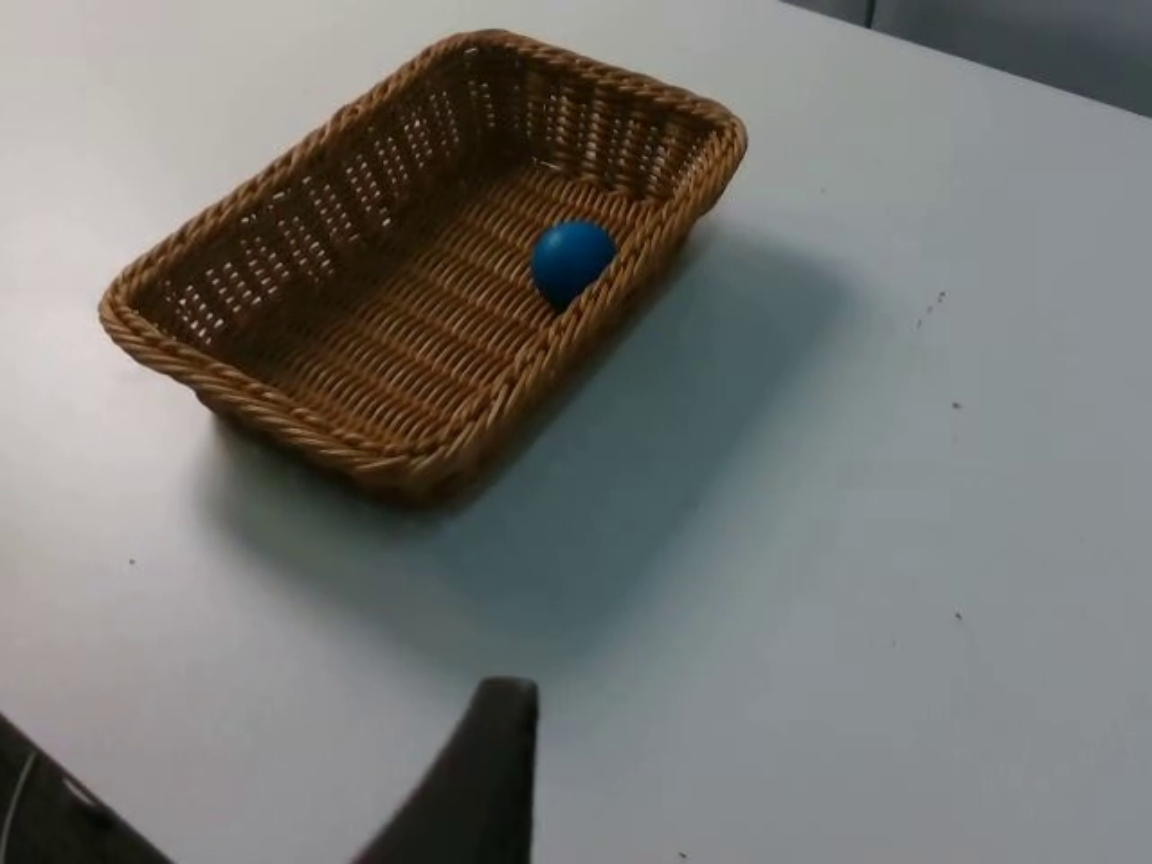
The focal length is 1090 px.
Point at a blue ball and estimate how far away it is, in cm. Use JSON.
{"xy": [573, 252], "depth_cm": 52.1}
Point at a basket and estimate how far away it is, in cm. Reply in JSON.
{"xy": [350, 306], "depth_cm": 55.5}
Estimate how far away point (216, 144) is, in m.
0.667
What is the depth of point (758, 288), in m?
0.577
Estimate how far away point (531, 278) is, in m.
0.540
